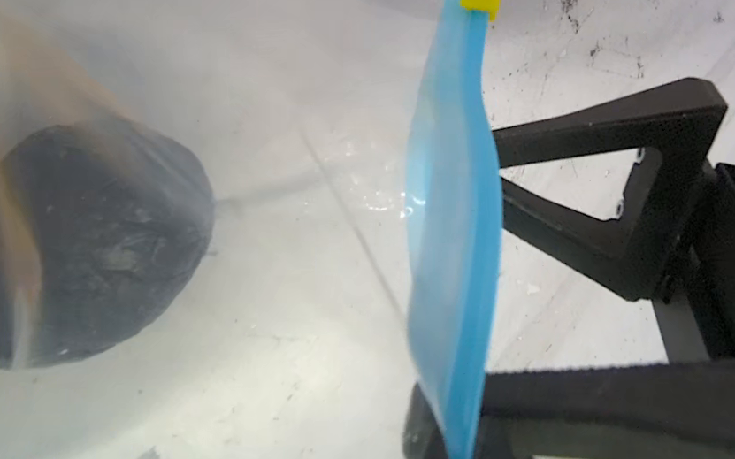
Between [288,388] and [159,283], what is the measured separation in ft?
0.23

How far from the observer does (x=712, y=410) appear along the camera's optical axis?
87 mm

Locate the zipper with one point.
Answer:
(455,192)

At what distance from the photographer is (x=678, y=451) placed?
0.09 metres

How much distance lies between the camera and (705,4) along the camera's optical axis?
1.195 ft

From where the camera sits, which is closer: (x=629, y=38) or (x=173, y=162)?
(x=173, y=162)

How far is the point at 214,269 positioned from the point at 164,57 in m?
0.07

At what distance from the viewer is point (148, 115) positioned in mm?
221

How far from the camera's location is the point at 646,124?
15.0 centimetres

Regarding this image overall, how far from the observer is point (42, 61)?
0.20 metres

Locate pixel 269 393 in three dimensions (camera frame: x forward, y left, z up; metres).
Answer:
(0.263, 0.036, -0.058)

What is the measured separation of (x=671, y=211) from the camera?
164 mm

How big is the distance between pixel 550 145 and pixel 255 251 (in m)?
0.13

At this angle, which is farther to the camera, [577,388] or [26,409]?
[26,409]

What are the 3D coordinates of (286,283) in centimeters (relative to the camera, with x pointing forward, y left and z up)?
(25.8, 3.1, -1.8)

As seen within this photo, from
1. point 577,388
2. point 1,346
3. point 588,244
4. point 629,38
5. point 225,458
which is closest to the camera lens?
point 577,388

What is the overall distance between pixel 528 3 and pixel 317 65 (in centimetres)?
12.2

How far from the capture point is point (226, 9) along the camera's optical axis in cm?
22.5
